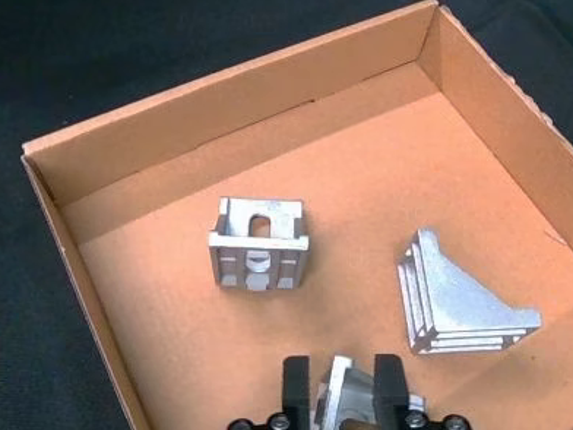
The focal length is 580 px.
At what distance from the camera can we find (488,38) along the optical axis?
31.7cm

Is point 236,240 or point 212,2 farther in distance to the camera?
point 212,2

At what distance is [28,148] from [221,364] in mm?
110

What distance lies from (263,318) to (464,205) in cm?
10.8

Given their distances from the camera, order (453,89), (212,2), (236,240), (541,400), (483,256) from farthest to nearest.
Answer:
1. (212,2)
2. (453,89)
3. (483,256)
4. (541,400)
5. (236,240)

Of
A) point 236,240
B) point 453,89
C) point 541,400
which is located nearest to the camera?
point 236,240

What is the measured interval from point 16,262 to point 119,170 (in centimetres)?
5.5

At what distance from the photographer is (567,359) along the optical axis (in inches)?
9.40

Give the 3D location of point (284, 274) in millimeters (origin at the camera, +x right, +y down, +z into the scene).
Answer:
(-1, 23, 229)

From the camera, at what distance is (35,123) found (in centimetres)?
26.9

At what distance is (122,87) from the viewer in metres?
0.283

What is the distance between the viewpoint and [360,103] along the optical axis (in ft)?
0.948

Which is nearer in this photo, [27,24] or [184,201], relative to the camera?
[184,201]

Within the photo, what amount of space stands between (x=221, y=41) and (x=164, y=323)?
153mm

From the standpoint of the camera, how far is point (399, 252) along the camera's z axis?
0.254 metres

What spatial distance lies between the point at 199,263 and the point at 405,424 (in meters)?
0.125

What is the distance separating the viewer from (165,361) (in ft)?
0.738

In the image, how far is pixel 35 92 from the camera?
10.87 inches

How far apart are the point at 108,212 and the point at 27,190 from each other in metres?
0.038

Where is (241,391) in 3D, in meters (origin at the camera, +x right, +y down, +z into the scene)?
(-0.017, 0.066, 0.223)

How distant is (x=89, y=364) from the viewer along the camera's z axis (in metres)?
0.223

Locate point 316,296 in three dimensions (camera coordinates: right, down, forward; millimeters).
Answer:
(13, 33, 242)
